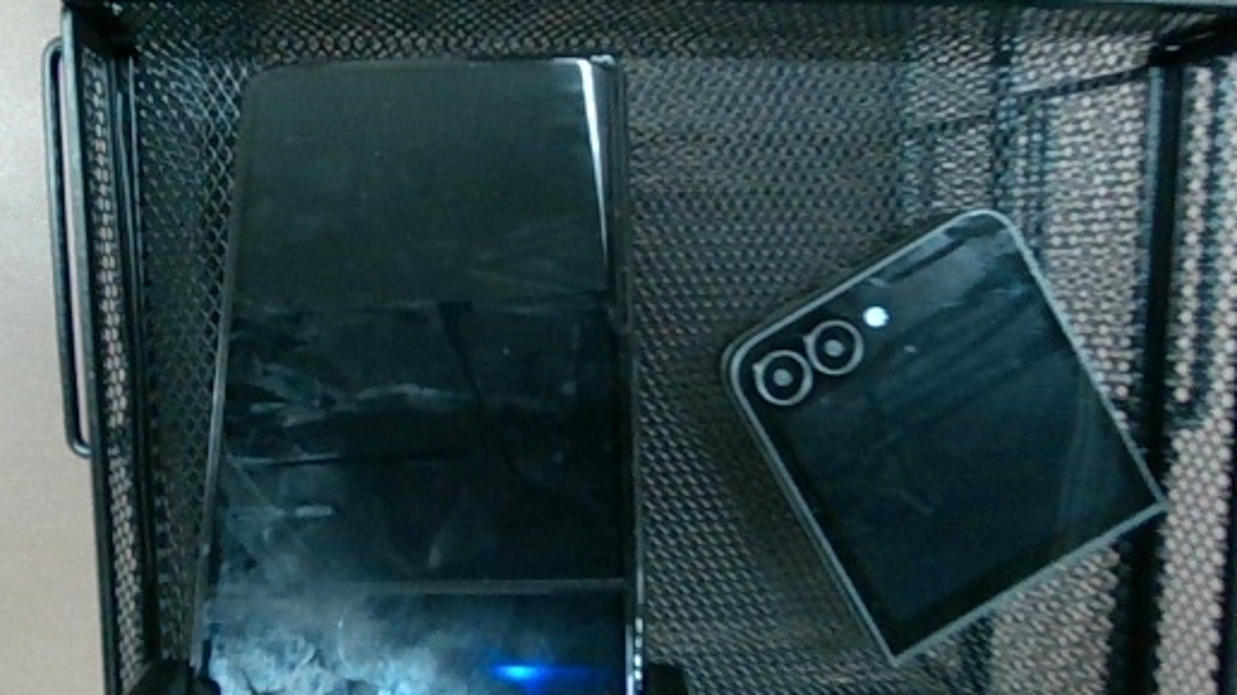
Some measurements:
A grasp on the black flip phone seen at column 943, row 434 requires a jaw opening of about 7.2 centimetres.
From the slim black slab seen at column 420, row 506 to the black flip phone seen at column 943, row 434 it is 13.0 centimetres.
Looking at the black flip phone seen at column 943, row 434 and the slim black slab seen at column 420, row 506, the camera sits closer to the slim black slab.
